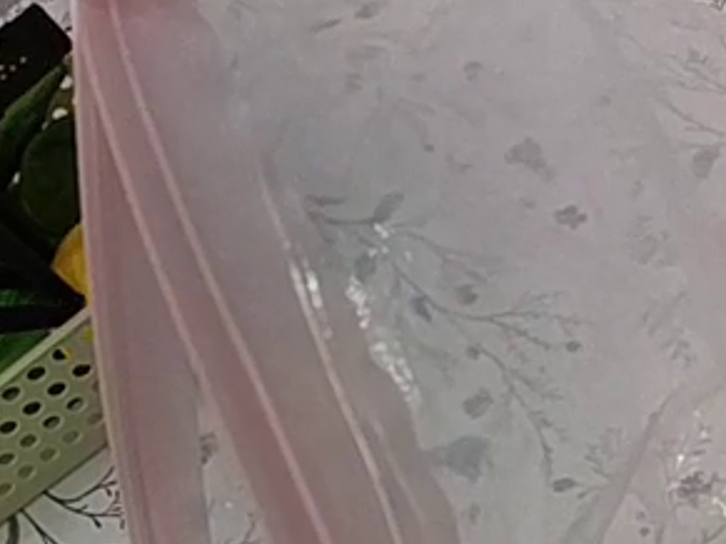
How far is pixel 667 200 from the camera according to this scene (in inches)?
14.95

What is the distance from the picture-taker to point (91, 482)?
0.39 meters

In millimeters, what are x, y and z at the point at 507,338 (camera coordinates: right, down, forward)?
(62, 28, 362)

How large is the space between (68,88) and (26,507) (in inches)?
9.11

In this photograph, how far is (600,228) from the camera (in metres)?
0.38

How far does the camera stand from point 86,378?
360 millimetres

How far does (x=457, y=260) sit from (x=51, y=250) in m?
0.20

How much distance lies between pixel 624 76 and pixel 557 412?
0.651 ft

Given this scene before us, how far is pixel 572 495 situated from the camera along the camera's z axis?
1.022 feet

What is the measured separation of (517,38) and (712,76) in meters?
0.12

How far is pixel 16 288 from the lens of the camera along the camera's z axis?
0.35 meters

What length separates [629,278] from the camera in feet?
1.19

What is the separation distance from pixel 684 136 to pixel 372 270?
0.551ft

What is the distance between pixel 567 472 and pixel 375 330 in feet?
0.37

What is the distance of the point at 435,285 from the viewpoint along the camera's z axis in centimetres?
39.2

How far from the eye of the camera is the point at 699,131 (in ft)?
1.29

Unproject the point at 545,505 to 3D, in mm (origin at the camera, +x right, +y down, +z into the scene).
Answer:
(70, 89, 313)

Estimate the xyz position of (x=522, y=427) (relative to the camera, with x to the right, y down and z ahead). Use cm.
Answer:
(6.4, 6.2, 33.5)
